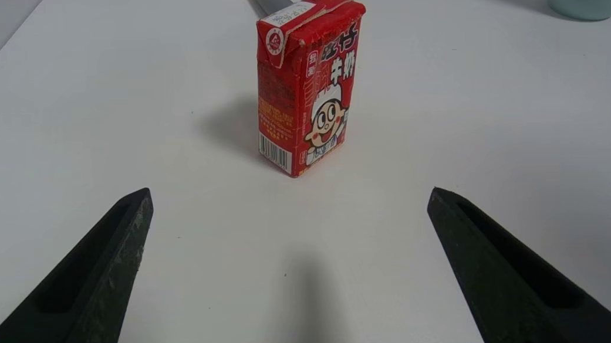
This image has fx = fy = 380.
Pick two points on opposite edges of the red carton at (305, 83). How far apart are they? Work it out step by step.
Physical span ~ 6.4 cm
Endpoints: (257, 76), (352, 91)
Apparent span = sqrt((352 - 257)**2 + (91 - 76)**2) = 96 px
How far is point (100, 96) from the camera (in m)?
0.34
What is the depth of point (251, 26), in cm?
40.0
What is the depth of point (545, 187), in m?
0.26
